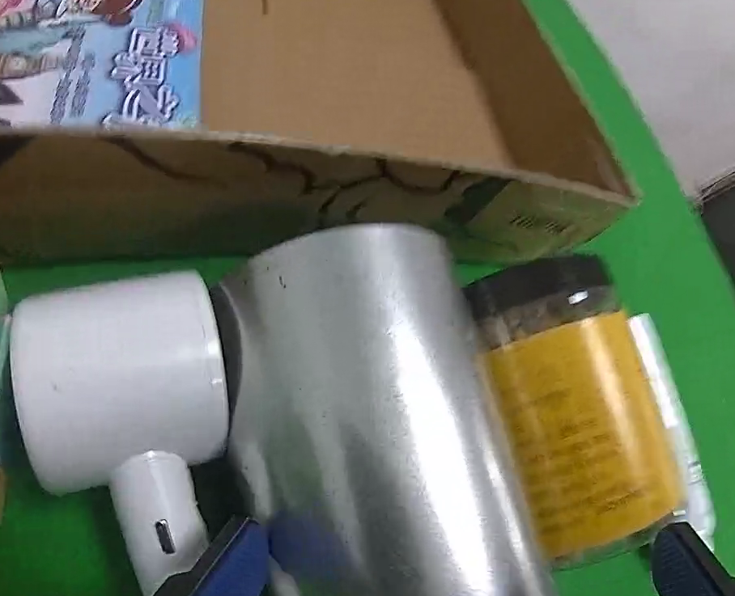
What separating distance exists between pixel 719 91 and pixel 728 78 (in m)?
0.077

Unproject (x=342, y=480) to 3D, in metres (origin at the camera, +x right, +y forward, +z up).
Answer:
(-0.007, 0.112, -0.043)

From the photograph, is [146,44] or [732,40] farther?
[732,40]

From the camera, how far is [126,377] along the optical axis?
4.31 inches

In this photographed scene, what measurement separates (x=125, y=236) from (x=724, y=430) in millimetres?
489

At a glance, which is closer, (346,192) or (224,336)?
(224,336)

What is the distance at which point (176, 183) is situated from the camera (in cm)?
14.6

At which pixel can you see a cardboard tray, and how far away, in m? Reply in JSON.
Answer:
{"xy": [373, 23], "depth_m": 0.335}

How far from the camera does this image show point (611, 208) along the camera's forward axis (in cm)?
23.6

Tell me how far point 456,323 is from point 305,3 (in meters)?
0.282

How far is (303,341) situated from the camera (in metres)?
0.124

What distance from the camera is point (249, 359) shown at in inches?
5.07

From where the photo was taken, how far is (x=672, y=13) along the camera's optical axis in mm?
994

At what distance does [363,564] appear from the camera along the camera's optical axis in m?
0.106

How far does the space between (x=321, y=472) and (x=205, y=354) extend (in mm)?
41

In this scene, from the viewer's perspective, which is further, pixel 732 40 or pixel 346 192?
pixel 732 40

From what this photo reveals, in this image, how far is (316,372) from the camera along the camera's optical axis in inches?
4.76

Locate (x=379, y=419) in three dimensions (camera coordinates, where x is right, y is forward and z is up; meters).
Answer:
(0.003, 0.116, -0.029)
